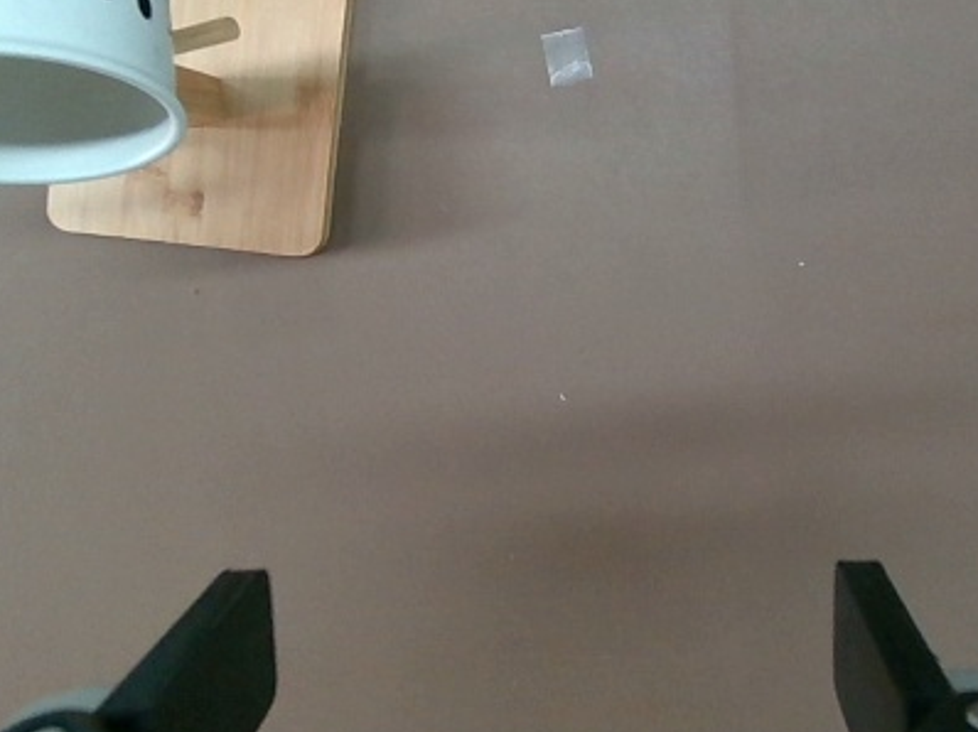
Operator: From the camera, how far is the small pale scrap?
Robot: The depth is 0.537 m.
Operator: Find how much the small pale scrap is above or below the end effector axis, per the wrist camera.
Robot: 0.128 m up.
